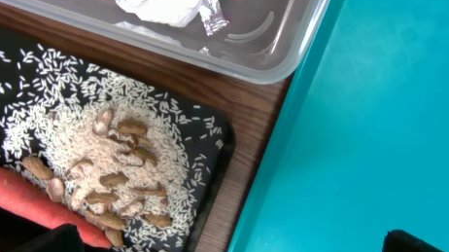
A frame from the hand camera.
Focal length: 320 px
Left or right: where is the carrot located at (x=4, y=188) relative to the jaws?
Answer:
left
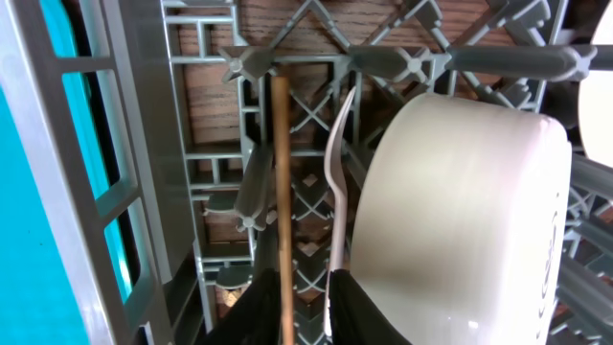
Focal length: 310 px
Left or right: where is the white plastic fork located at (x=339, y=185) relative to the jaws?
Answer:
right
